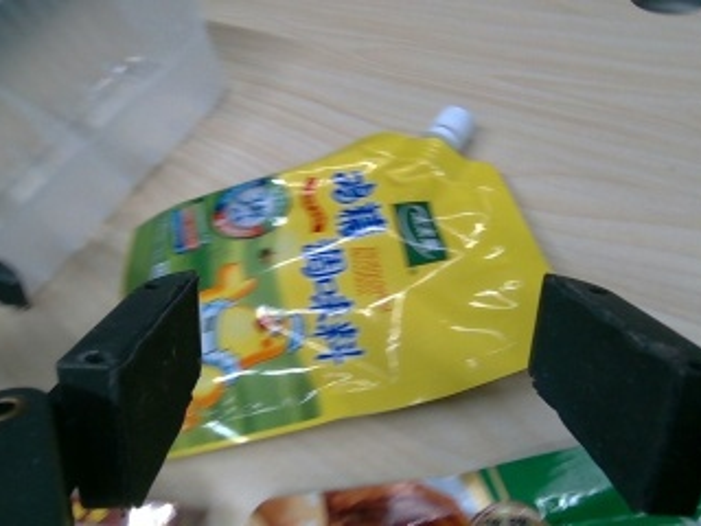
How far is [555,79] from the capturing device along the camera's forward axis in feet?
0.875

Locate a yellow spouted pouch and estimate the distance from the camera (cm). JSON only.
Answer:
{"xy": [349, 272], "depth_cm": 21.5}

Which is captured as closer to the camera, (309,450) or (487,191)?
(309,450)

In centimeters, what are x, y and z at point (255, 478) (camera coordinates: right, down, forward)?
(-4.0, 9.0, 19.6)

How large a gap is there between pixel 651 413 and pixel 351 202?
17.7 cm

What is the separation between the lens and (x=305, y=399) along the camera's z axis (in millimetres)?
195

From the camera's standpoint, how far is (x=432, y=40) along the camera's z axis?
1.019 ft

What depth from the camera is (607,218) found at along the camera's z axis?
0.715 feet

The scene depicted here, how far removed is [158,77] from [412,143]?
0.161 m

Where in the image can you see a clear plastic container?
(40, 121)

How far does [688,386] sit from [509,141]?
207 mm

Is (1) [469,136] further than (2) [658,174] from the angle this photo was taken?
Yes

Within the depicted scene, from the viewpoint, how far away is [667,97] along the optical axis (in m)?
0.243

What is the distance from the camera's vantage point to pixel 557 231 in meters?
0.220

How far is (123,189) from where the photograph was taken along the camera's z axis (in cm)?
29.8

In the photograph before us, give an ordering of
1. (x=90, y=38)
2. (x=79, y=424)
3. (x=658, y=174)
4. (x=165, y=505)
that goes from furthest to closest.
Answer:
(x=90, y=38)
(x=658, y=174)
(x=165, y=505)
(x=79, y=424)

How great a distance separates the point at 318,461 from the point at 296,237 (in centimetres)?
10.0

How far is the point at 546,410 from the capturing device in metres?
0.184

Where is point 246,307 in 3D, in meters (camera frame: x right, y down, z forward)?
(-0.047, 0.020, 0.214)
